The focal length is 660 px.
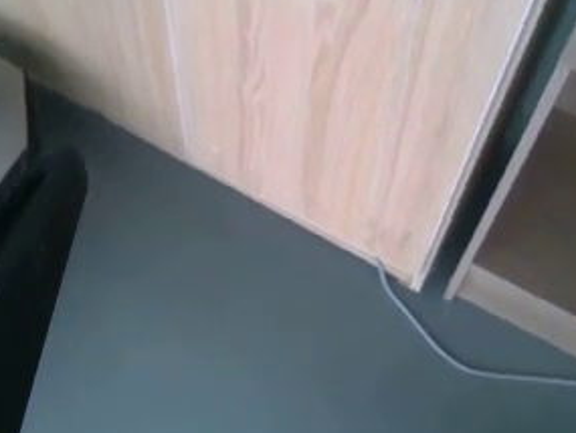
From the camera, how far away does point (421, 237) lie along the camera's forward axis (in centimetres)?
93.2

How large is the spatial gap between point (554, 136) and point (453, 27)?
1.766 ft

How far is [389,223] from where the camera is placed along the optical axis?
0.95 meters

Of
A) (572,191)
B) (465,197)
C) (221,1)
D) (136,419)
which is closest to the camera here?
(221,1)

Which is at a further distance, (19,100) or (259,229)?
(259,229)

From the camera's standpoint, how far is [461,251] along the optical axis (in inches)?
41.08

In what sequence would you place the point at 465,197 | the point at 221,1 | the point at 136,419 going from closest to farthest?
the point at 221,1
the point at 465,197
the point at 136,419

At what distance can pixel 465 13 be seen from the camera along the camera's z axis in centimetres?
64.1

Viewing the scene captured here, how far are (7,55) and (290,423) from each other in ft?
2.61

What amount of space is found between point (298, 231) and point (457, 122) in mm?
450

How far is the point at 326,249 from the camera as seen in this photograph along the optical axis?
3.711 ft

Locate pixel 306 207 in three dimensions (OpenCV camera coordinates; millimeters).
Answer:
(27, -14, 1028)

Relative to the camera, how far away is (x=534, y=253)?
101.1 centimetres

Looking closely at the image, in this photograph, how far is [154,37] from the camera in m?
0.92

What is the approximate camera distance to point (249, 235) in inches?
44.65

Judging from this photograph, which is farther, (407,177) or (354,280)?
(354,280)

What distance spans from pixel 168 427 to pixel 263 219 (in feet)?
1.22

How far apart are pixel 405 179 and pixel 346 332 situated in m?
0.31

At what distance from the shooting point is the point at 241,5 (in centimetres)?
78.5

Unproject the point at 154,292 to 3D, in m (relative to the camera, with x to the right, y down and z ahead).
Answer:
(-0.213, 0.120, 1.067)

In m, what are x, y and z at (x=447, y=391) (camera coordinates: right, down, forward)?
(0.239, 0.262, 1.023)

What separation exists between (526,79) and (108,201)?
2.350 ft

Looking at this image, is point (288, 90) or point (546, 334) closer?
point (288, 90)
